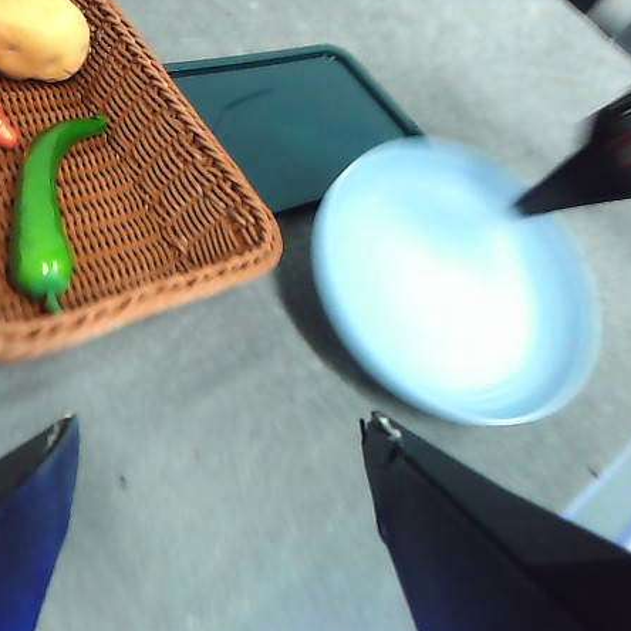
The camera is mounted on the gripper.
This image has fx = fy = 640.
The sideways correction needed to align the end effector with the green pepper at 40,247 is 9.5 centimetres to the left.
The green pepper at 40,247 lies at roughly 33.6 centimetres from the camera.
Relative to the end effector, the blue plate at 458,297 falls on the right.
The sideways correction needed to align the end effector with the brown wicker basket at 171,226 is 3.3 centimetres to the left.
The forward distance from the fingertips along the gripper's axis to the brown wicker basket at 171,226 is 28.4 centimetres.
